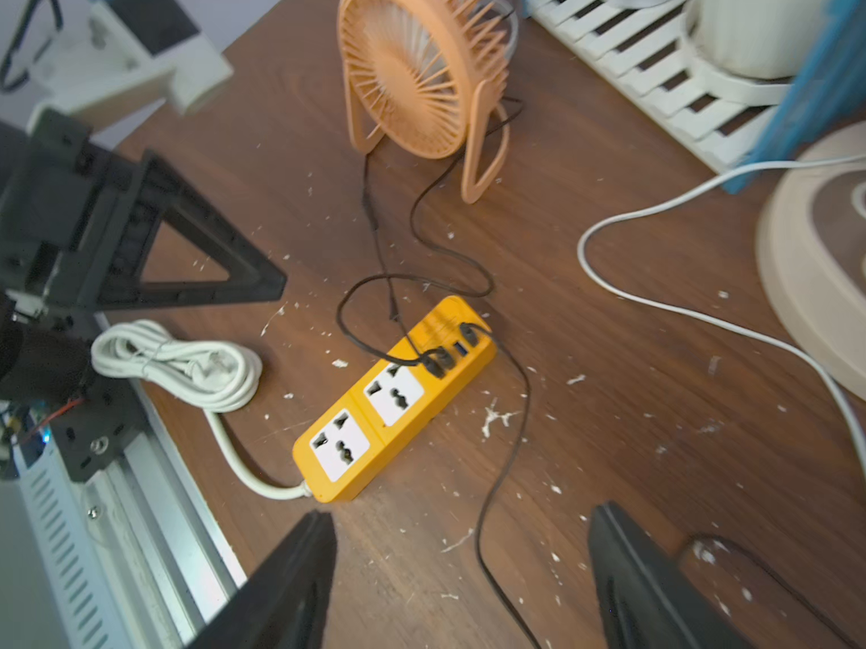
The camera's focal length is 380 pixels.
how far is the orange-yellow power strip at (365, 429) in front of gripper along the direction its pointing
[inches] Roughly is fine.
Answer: Roughly 5 in ahead of the tips.
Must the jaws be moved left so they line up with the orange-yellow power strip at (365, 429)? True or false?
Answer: true
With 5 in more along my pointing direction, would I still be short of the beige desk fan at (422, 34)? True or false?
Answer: true
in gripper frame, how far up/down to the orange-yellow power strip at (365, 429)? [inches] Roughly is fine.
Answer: It's 4 in down in the gripper's frame.
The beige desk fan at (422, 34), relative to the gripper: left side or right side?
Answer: That's left.
